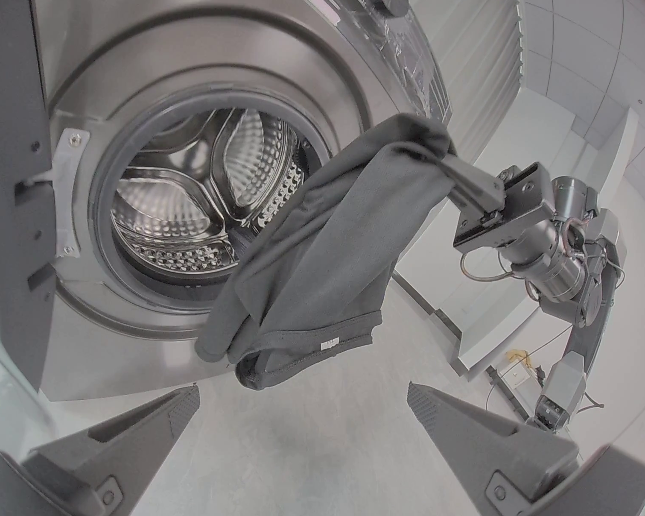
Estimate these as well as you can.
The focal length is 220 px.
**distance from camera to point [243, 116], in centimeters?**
42.9 cm.

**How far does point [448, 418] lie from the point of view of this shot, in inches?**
2.5 in.

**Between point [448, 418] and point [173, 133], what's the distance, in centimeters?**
53.6 cm.

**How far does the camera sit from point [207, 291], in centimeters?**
34.2 cm.

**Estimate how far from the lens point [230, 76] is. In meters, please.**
0.154 m.

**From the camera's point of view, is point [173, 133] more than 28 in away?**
No.

